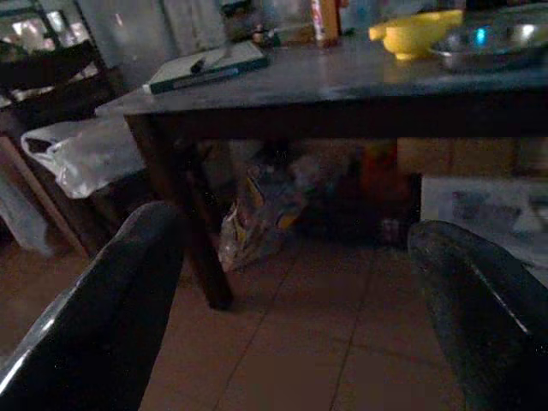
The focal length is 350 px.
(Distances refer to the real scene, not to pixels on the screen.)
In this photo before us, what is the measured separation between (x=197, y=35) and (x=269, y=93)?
0.823 metres

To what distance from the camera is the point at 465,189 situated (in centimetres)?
96.2

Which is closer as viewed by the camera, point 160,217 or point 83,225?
point 160,217

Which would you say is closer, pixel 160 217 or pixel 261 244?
pixel 160 217

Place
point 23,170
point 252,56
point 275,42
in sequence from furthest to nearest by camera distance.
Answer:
point 23,170 → point 275,42 → point 252,56

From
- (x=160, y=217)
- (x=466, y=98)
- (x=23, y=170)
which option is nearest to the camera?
(x=160, y=217)

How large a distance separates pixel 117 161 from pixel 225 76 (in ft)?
1.672

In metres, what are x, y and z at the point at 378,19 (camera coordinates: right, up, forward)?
(0.258, 0.471, 0.887)

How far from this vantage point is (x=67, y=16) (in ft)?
4.391

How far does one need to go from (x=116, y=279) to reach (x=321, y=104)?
526mm

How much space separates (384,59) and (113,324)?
648 millimetres

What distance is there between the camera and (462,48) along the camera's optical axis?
51.8 centimetres

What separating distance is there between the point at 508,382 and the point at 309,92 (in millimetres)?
518

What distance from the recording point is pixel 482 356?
0.069m

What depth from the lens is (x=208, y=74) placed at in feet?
2.472

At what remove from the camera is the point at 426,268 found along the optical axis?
0.296 ft

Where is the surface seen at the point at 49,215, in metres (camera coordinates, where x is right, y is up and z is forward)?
(-0.941, -0.045, 1.446)

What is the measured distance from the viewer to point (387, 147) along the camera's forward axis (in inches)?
42.56

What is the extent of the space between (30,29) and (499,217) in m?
1.640

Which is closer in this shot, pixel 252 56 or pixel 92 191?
pixel 252 56

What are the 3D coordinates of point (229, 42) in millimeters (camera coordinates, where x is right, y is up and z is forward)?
(-153, 525, 1133)

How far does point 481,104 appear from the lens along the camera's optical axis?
0.466 meters

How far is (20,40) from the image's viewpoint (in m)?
1.264
